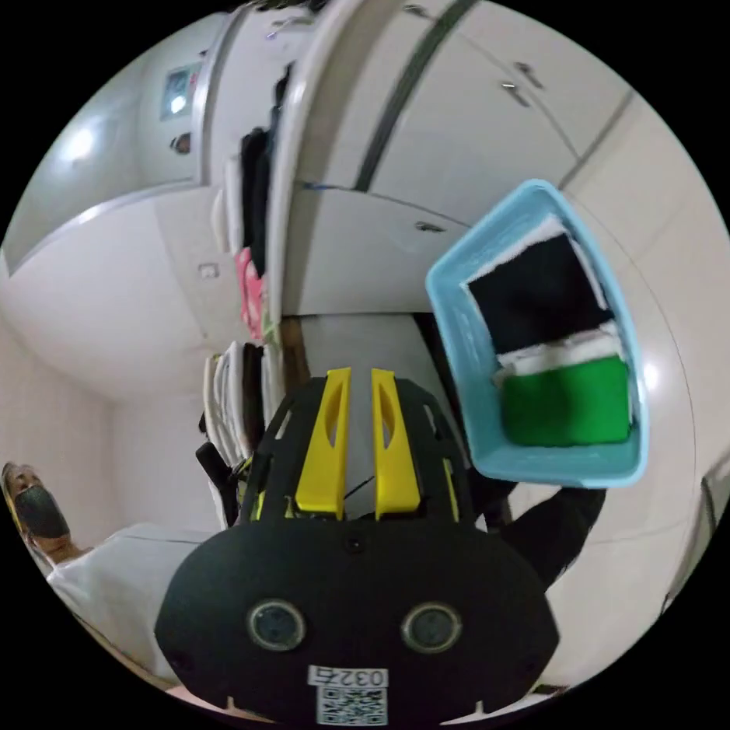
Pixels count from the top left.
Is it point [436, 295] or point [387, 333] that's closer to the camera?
point [436, 295]

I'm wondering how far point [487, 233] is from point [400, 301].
363 millimetres

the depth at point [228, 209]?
396 millimetres

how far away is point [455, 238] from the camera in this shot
476 millimetres

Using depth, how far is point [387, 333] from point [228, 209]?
587 millimetres

